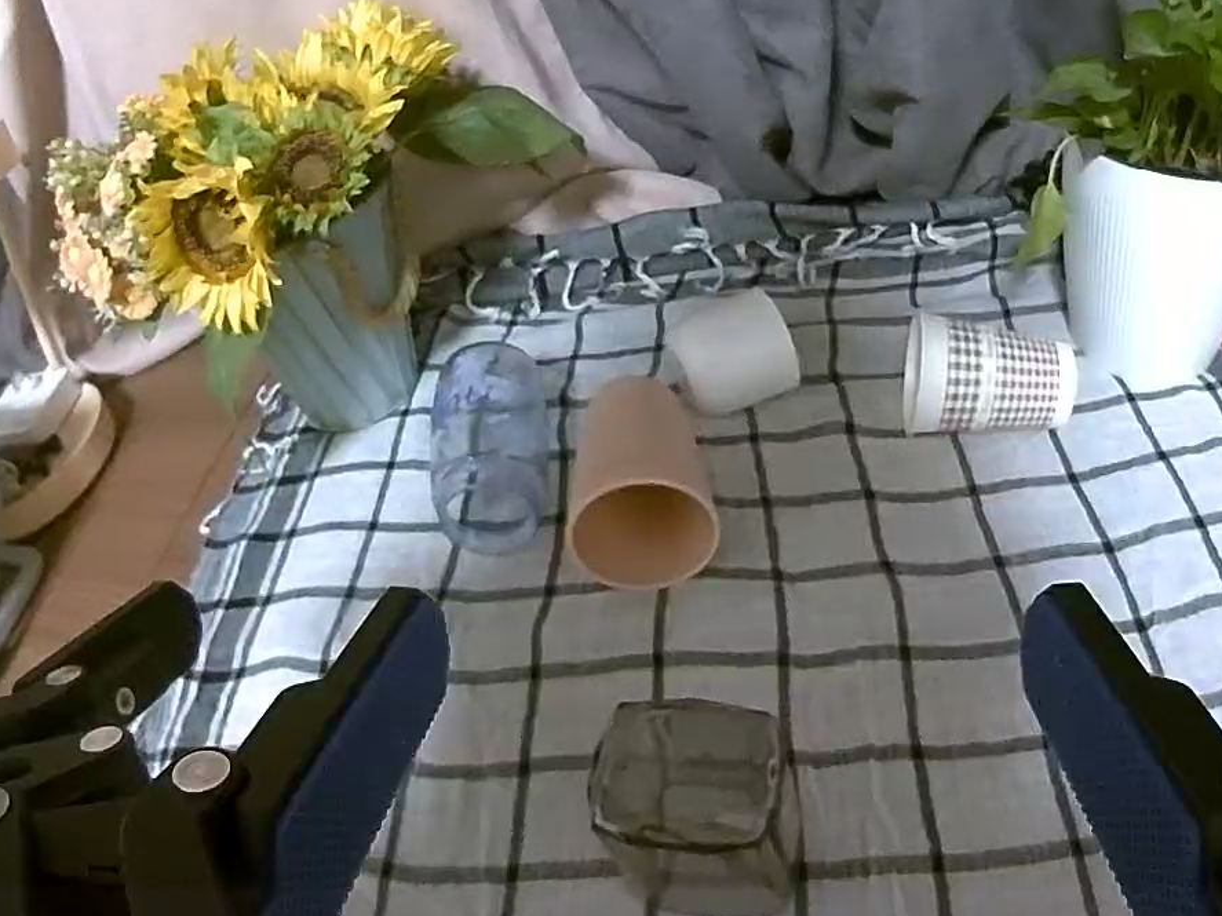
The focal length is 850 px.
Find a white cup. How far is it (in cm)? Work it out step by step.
Position in the image: (732, 345)
Opposite edges: (678, 367), (789, 330)
Span in the image = sqrt((789 - 678)^2 + (367 - 330)^2) = 117 px
Real span ≈ 6.8 cm
Depth = focal length * real span / span in the image = 850 * 6.8 / 117 = 49.4 cm
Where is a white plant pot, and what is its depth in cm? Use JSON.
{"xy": [1160, 251], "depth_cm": 43.1}
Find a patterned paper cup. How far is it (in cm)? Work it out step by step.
Position in the image: (969, 375)
Opposite edges: (990, 325), (990, 429)
Span in the image = 429 - 325 = 104 px
Real span ≈ 5.7 cm
Depth = focal length * real span / span in the image = 850 * 5.7 / 104 = 46.6 cm
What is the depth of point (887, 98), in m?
0.559
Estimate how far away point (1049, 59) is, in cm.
58.6
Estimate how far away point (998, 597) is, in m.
0.392
